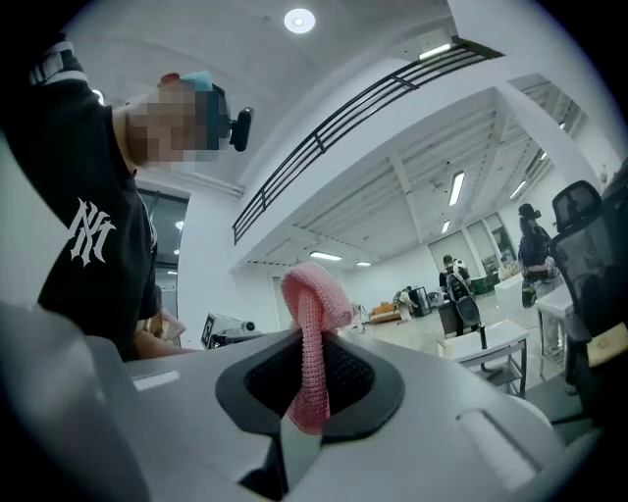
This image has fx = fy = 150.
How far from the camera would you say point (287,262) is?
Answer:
4.626 m.
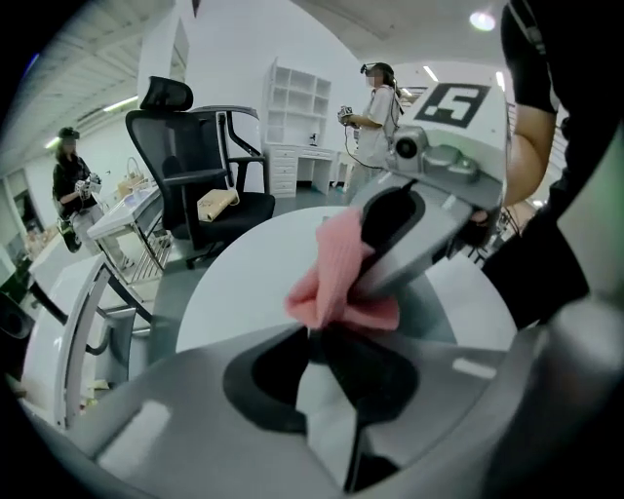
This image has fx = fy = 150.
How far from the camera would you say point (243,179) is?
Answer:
0.917 m.
